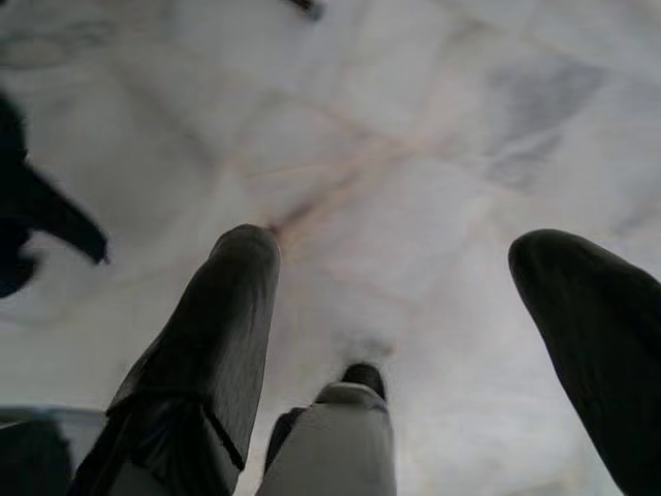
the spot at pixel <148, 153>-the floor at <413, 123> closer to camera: floor at <413, 123>
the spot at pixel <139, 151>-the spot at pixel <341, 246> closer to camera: spot at pixel <341, 246>
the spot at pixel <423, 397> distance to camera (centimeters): 61.2
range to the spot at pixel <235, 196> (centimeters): 69.2
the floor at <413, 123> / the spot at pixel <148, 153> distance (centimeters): 52.4
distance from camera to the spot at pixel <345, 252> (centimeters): 64.4
